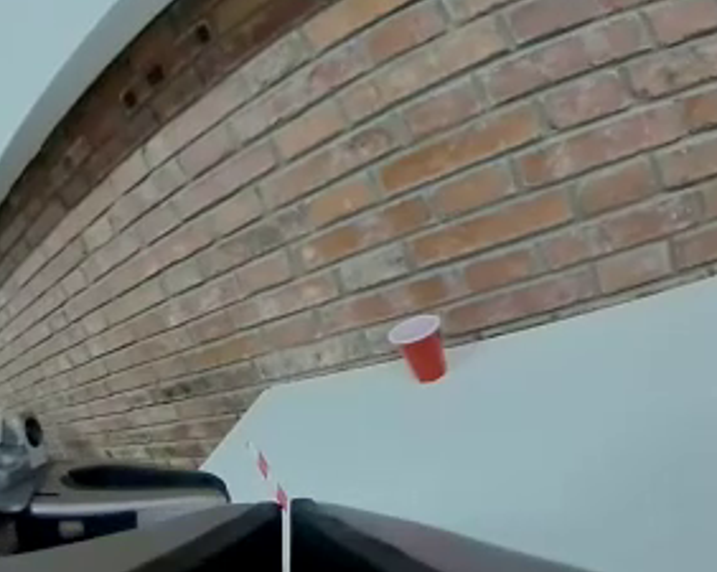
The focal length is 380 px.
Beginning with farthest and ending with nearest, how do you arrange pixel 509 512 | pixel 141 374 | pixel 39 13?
pixel 141 374
pixel 39 13
pixel 509 512

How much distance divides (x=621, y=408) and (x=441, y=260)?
32.3 cm

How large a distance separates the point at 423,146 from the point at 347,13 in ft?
0.738

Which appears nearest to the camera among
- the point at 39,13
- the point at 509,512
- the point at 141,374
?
the point at 509,512

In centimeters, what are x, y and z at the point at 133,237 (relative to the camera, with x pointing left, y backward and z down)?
(48.6, -74.0, -11.3)

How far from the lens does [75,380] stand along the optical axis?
39.78 inches

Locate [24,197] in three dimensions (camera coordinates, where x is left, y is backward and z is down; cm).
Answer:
(89.0, -78.7, -26.2)

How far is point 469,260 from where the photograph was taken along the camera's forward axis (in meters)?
0.592

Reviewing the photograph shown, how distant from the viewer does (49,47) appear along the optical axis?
46.0 centimetres

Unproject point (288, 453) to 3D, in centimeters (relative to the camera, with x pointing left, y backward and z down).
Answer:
(9.8, -52.6, 24.8)

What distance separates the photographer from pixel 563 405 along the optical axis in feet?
1.345

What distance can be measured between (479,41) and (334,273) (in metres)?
0.412

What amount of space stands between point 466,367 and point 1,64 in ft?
3.260

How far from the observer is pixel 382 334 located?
67.0 centimetres

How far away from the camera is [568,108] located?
487 millimetres

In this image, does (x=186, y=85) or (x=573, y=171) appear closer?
(x=573, y=171)

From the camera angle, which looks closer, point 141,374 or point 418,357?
point 418,357

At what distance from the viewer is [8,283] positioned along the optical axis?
940mm

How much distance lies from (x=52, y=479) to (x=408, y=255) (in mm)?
543

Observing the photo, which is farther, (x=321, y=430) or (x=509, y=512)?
(x=321, y=430)

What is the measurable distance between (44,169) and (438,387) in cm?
100.8

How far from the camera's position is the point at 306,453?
0.512 meters

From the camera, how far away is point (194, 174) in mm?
652
